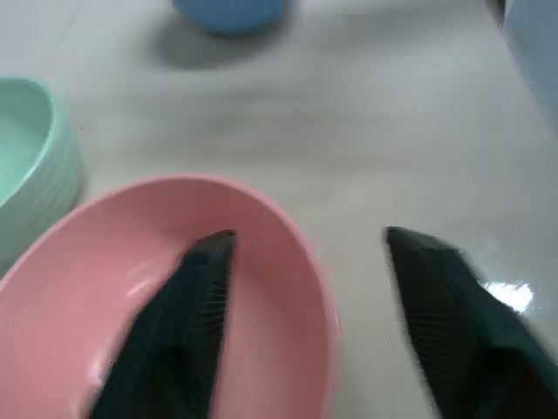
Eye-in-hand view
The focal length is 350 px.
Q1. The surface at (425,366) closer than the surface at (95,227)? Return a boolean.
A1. True

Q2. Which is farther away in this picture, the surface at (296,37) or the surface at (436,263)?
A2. The surface at (296,37)

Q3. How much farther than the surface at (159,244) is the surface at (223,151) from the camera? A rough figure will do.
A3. 5 cm

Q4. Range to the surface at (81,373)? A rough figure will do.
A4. 16 cm

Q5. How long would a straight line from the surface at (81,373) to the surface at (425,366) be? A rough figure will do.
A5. 16 cm

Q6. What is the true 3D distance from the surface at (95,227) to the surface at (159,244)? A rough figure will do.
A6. 3 cm

